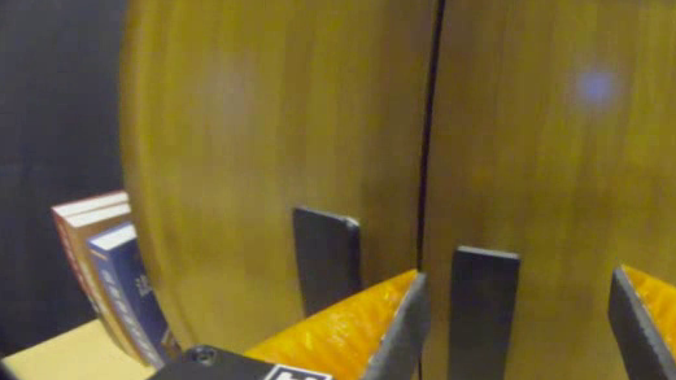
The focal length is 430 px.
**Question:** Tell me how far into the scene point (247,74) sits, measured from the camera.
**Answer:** 24.0 centimeters.

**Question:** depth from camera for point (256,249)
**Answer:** 28.0 centimeters.

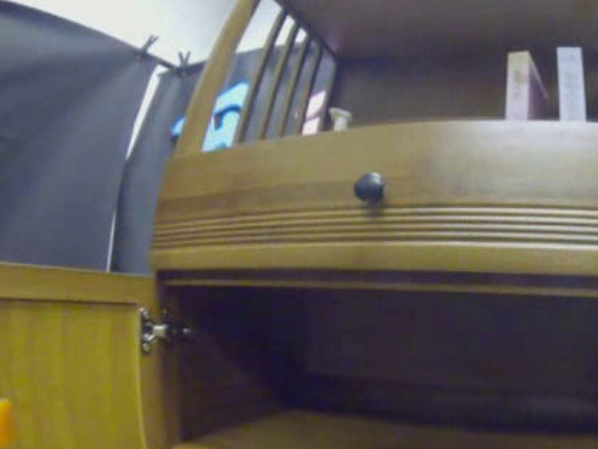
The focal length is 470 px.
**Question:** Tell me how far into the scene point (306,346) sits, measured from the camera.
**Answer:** 71.9 centimeters.

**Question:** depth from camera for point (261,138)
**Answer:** 73.1 centimeters.

